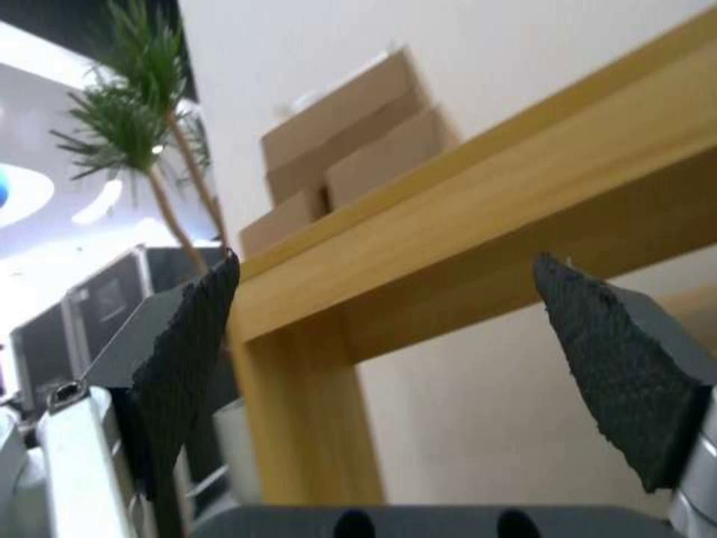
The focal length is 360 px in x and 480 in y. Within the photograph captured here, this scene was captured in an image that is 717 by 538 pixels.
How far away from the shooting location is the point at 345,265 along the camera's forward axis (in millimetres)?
516

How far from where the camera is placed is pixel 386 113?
54.1cm

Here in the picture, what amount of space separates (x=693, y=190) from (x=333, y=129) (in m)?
0.634

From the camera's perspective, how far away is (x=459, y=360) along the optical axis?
1058 millimetres

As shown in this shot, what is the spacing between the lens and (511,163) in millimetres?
420

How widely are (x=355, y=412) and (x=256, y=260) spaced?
0.480m

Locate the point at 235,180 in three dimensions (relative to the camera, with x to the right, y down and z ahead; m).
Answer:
(-0.450, -0.243, 1.330)

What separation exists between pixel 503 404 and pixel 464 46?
78.8 cm

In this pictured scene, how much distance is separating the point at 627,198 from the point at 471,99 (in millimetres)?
505

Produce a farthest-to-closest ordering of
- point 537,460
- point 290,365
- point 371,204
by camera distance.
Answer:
point 537,460 → point 290,365 → point 371,204

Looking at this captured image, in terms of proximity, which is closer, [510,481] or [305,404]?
[305,404]

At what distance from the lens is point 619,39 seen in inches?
35.28

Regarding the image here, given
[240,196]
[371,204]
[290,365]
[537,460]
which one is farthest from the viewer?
[240,196]

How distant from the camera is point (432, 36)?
1098mm

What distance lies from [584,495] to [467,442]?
302 mm

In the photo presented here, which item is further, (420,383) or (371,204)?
(420,383)

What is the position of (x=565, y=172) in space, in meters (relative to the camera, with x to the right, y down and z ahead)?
(0.233, -0.079, 0.397)

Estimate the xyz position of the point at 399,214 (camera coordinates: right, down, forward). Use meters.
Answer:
(0.056, -0.054, 0.481)

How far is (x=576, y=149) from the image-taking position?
1.287 feet

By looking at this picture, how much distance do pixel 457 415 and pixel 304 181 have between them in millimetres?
748

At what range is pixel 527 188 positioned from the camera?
41.4 cm

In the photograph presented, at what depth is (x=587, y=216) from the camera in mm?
687

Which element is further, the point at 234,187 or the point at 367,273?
the point at 234,187
